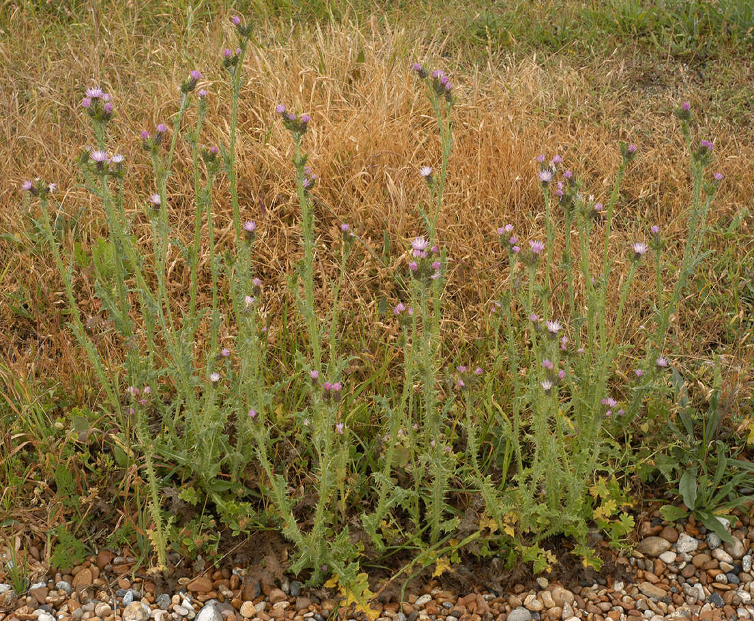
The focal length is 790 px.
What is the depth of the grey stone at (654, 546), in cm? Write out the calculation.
Edge pixels: (638, 547), (671, 547)
Real size ≈ 10.0 cm
Apparent size = 671 − 638 = 33 px
Distance = focal length × real size ÷ apparent size = 790 × 10.0 ÷ 33 = 239.4 cm
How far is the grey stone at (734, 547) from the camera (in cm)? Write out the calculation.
Edge pixels: (726, 541), (742, 557)
Real size ≈ 6.9 cm
Apparent size = √((742 − 726)² + (557 − 541)²) = 23 px
Distance = focal length × real size ÷ apparent size = 790 × 6.9 ÷ 23 = 237.0 cm
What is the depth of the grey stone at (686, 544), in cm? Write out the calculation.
Edge pixels: (675, 544), (698, 544)
Real size ≈ 6.9 cm
Apparent size = 698 − 675 = 23 px
Distance = focal length × real size ÷ apparent size = 790 × 6.9 ÷ 23 = 237.0 cm
